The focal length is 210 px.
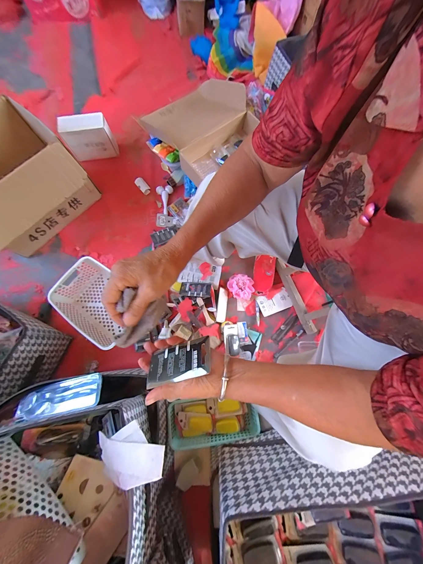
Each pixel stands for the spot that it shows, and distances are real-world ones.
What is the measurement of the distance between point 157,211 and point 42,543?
87.0cm

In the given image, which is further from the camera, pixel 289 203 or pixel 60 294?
pixel 60 294

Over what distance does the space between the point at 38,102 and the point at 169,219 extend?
92.7 cm

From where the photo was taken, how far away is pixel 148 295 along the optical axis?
244 mm

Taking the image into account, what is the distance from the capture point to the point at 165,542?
47.4cm

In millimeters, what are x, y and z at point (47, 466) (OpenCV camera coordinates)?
(-313, 353, 401)

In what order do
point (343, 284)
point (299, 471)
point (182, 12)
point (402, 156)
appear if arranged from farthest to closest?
point (182, 12)
point (299, 471)
point (343, 284)
point (402, 156)

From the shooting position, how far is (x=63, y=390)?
50.9cm

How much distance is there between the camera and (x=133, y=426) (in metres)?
0.36

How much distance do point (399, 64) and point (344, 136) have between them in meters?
0.05

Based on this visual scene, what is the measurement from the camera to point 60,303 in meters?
0.70

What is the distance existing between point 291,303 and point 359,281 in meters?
0.55

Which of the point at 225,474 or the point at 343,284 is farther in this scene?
the point at 225,474

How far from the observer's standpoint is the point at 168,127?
90.0 cm

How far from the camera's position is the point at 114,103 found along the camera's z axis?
1043 millimetres

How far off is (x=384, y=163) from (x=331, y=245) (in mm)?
97

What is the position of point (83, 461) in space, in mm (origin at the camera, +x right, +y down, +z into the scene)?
(-256, 360, 420)

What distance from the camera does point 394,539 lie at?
426 millimetres

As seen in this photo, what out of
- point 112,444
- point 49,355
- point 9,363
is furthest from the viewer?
point 49,355

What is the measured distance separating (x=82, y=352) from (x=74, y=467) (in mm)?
391

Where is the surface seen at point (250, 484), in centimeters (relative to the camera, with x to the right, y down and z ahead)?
(7.2, 37.4, 38.9)

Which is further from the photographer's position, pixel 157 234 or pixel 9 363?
pixel 157 234

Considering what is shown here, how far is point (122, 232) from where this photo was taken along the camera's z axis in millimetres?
851
